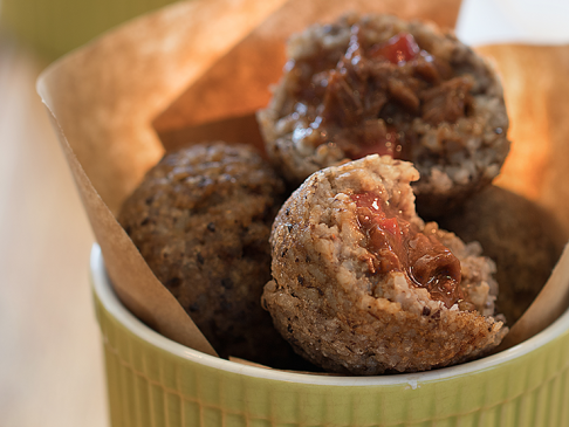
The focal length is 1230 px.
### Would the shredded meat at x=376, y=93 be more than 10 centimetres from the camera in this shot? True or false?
true

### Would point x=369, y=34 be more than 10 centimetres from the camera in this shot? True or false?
true

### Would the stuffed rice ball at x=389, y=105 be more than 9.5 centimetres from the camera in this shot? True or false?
true

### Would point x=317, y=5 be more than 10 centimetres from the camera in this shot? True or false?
true

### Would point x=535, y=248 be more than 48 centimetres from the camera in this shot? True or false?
false

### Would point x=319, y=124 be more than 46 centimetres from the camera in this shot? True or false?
false

